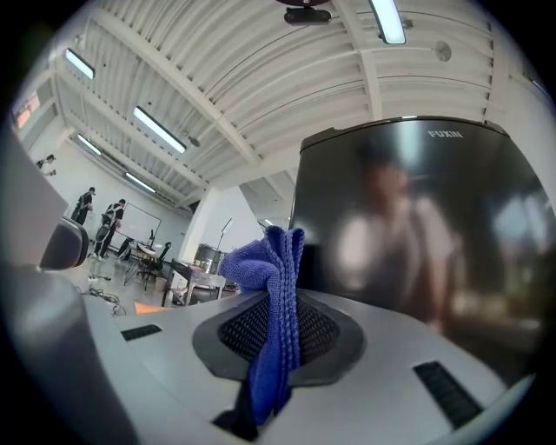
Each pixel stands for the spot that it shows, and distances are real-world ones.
The distance from the point at 182,167 to the point at 269,166 is 229.7 centimetres.
The distance from the point at 314,197 to the point at 319,169 is 4.4 centimetres.
The distance from the point at 365,230 to the point at 329,190 is 5.6 centimetres.
The estimated depth of the point at 182,167 from the camera is 260.8 centimetres.
The z-distance from the camera to the point at 329,190 is 13.1 centimetres.
Weighing the point at 357,179 against the point at 319,169 for camera distance, the nearer is the point at 357,179.
